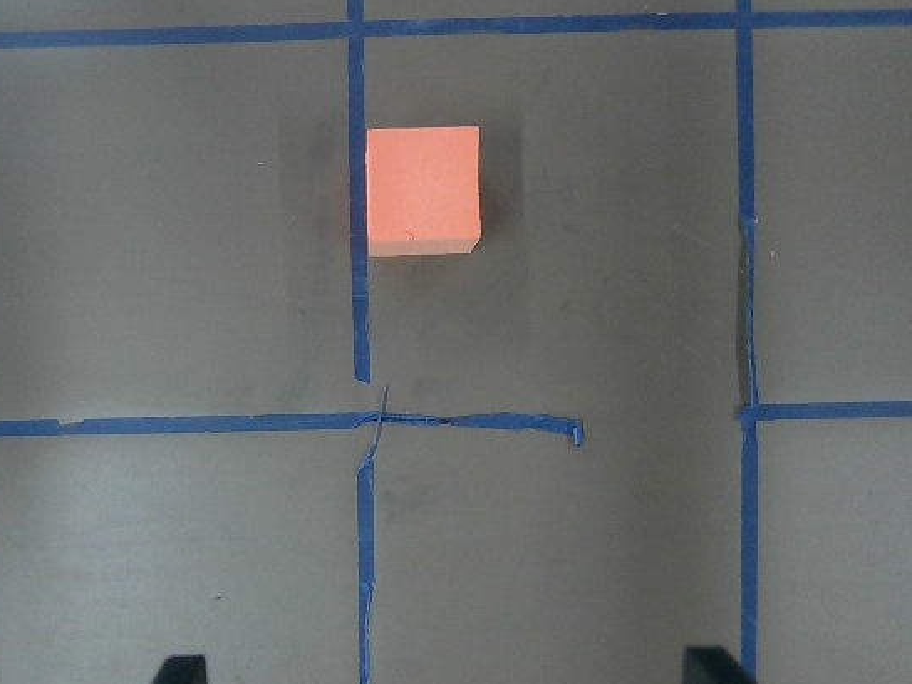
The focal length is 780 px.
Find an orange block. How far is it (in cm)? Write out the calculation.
Pixel: (423, 188)
Opposite edges: (368, 193), (480, 190)
Span in the image = √((480 − 368)² + (193 − 190)²) = 112 px
Physical span ≈ 6.0 cm
Depth = focal length × physical span ÷ span in the image = 780 × 6.0 ÷ 112 = 41.8 cm
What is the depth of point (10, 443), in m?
0.485
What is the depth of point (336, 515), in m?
0.485
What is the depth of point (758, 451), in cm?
48.1
